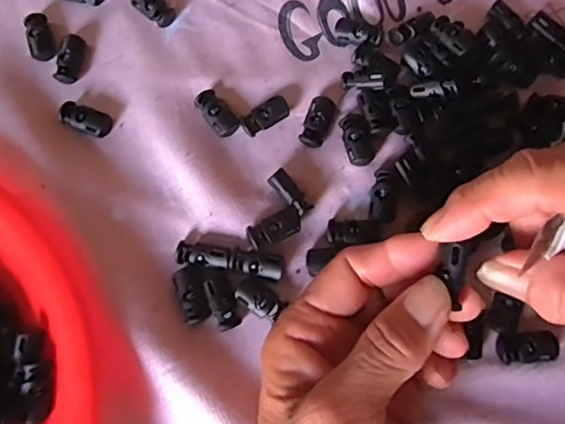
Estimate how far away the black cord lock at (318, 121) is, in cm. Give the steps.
Opposite edges: (329, 97), (309, 147)
True size ≈ 3.0 cm
Size in the image = sqrt((329 - 309)^2 + (147 - 97)^2) = 54 px
Focal length ≈ 560 px
Depth = focal length * true size / size in the image = 560 * 3.0 / 54 = 31.1 cm
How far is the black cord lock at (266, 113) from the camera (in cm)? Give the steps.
Opposite edges: (244, 128), (287, 102)
True size ≈ 2.8 cm
Size in the image = sqrt((287 - 244)^2 + (128 - 102)^2) = 50 px
Depth = focal length * true size / size in the image = 560 * 2.8 / 50 = 31.4 cm
